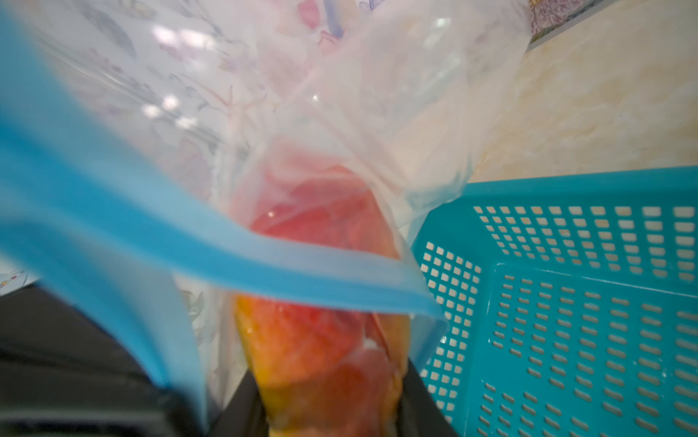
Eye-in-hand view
> Is the basket @ 558,263 to your left, gripper-wise? True or false?
False.
> if the hand moves 9 centimetres straight ahead, does it still fall short of the basket @ 558,263
True or false?
True.
